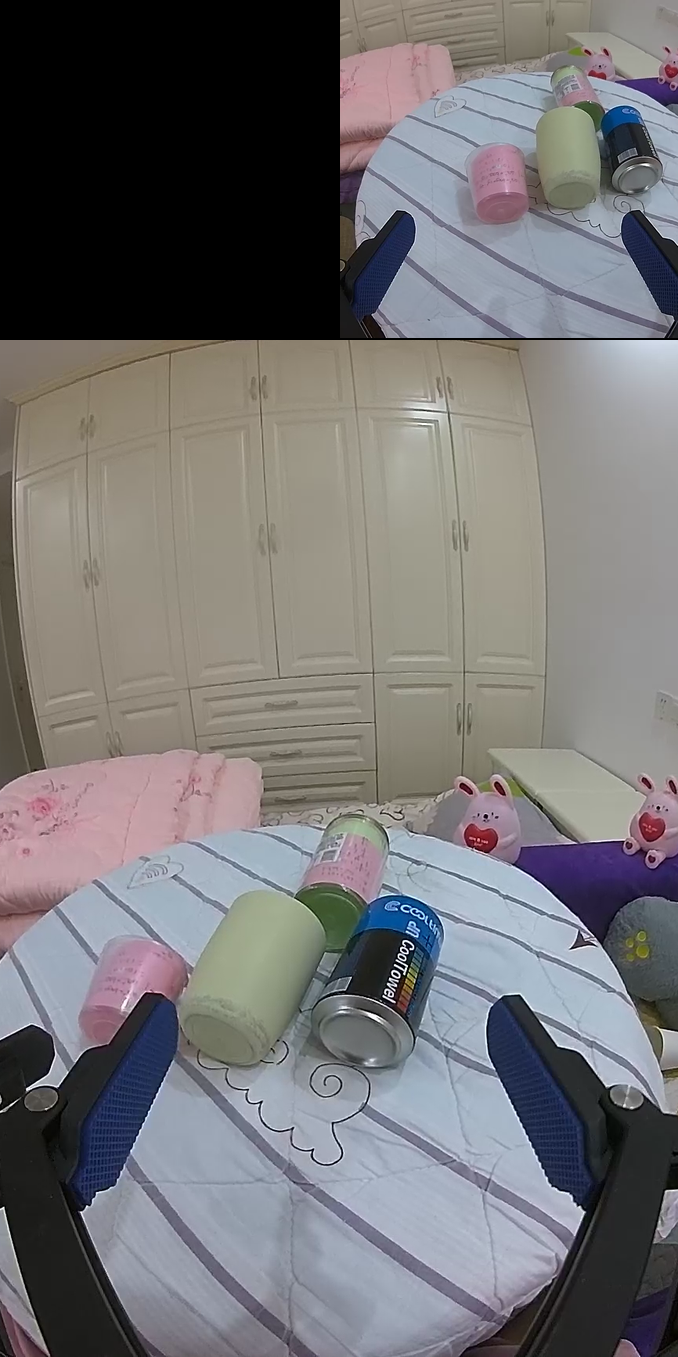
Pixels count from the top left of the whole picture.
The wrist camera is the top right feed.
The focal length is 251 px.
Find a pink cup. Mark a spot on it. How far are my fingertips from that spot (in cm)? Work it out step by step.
Where the fingertips would meet: pixel (516, 206), depth ≈ 13.1 cm
Pink cup: pixel (497, 184), depth ≈ 24.0 cm
Forward = object depth - fingertip depth = 24.0 - 13.1 = 10.9 cm
Right of the fingertips ≈ -1.9 cm
Down from the fingertips ≈ 0.7 cm
Total distance = √(forward² + right² + down²) = √(10.9² + (-1.9)² + 0.7²) = 11.1 cm
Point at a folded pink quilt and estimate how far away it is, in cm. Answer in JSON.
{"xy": [351, 113], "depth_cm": 75.2}
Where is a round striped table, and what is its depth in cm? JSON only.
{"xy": [522, 280], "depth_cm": 20.9}
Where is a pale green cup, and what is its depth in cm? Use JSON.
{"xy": [568, 158], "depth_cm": 25.5}
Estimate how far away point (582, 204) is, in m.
0.267
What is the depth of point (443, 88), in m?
1.054
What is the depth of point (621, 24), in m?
1.617
